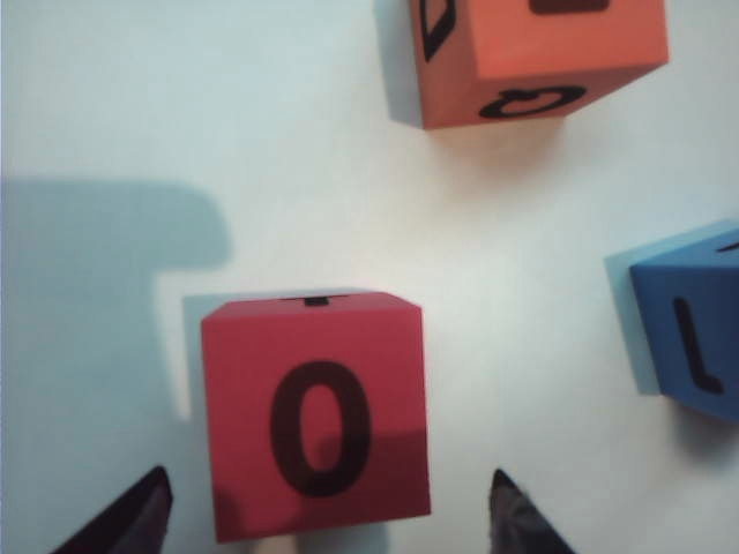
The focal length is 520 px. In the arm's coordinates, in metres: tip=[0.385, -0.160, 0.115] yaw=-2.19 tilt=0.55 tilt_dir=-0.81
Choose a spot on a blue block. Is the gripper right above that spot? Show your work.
Blue block: at (686, 287)
Where the gripper would land: (325, 445)
Offset right in the image ≈ 0.109 m
Offset up in the image ≈ 0.040 m
Image right, in the arm's axes = (cos(yaw), sin(yaw)) = (cos(-2.19), sin(-2.19)) = (-0.580, -0.814)
Image up, in the arm's axes = (-sin(yaw), cos(yaw)) = (0.814, -0.580)
Move = offset right · image right + offset up · image up = 0.109 · (-0.580, -0.814) + 0.040 · (0.814, -0.580) = (-0.031, -0.112) m
Target = tip + move = (0.385, -0.160) + (-0.031, -0.112) = (0.354, -0.272) m
Distance to move = √((-0.031)² + (-0.112)²) = 0.116 m
Lined up (within 0.02 m)? 0.116 ≥ 0.02, so no
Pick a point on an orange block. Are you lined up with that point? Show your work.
Orange block: at (497, 60)
Where the gripper would land: (325, 445)
Offset right in the image ≈ 0.037 m
Offset up in the image ≈ 0.091 m
Image right, in the arm's axes = (cos(yaw), sin(yaw)) = (cos(-2.19), sin(-2.19)) = (-0.580, -0.814)
Image up, in the arm's axes = (-sin(yaw), cos(yaw)) = (0.814, -0.580)
Move = offset right · image right + offset up · image up = 0.037 · (-0.580, -0.814) + 0.091 · (0.814, -0.580) = (0.053, -0.083) m
Target = tip + move = (0.385, -0.160) + (0.053, -0.083) = (0.438, -0.243) m
Distance to move = √(0.053² + (-0.083)²) = 0.098 m
Lined up (within 0.02 m)? 0.098 ≥ 0.02, so no
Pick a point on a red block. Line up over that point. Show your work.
Red block: at (316, 398)
Where the gripper would land: (325, 445)
Offset right in the image ≈ -0.002 m
Offset up in the image ≈ 0.011 m
Image right, in the arm's axes = (cos(yaw), sin(yaw)) = (cos(-2.19), sin(-2.19)) = (-0.580, -0.814)
Image up, in the arm's axes = (-sin(yaw), cos(yaw)) = (0.814, -0.580)
Move = offset right · image right + offset up · image up = -0.002 · (-0.580, -0.814) + 0.011 · (0.814, -0.580) = (0.010, -0.005) m
Target = tip + move = (0.385, -0.160) + (0.010, -0.005) = (0.395, -0.165) m
Distance to move = √(0.010² + (-0.005)²) = 0.011 m
Lined up to begin with (within 0.02 m)? 0.011 < 0.02, so yes
